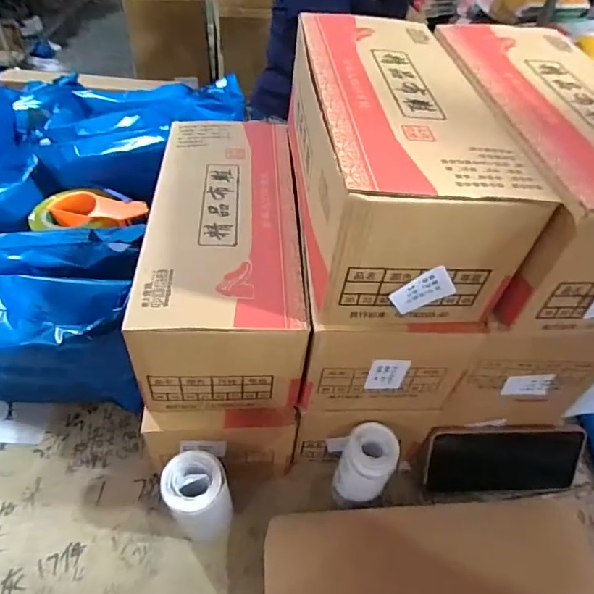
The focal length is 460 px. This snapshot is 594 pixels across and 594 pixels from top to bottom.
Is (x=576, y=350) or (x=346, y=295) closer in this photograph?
(x=346, y=295)

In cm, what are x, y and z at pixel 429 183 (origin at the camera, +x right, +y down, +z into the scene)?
(7.4, -6.3, 25.7)

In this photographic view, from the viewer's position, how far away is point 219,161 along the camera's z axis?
0.458m

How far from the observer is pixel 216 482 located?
0.364m

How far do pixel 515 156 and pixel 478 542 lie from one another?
0.318 meters

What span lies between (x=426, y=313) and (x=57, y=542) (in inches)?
14.83

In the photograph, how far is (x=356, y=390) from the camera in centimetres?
37.8

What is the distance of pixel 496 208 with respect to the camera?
26.4 cm

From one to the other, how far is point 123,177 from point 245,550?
1.826 ft

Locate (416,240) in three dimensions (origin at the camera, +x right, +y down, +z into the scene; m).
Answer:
(0.072, -0.034, 0.276)

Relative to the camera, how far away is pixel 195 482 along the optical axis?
1.212 ft

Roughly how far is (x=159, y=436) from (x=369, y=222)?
0.255 metres

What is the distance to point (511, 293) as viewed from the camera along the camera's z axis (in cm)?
32.1

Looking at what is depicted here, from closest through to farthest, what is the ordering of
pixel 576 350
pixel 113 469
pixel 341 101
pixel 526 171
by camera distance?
pixel 526 171 < pixel 341 101 < pixel 576 350 < pixel 113 469

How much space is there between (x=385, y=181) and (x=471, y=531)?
1.058 feet

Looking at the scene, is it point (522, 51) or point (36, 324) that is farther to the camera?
point (36, 324)

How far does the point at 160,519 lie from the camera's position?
430mm

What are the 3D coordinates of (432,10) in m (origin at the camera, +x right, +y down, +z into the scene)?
(0.671, -1.414, 2.272)

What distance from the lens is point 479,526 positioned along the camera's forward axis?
0.406m

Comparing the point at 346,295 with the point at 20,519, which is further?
the point at 20,519

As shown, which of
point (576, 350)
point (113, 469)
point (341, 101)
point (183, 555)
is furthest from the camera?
point (113, 469)

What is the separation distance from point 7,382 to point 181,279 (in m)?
0.271

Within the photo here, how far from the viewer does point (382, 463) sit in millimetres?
390
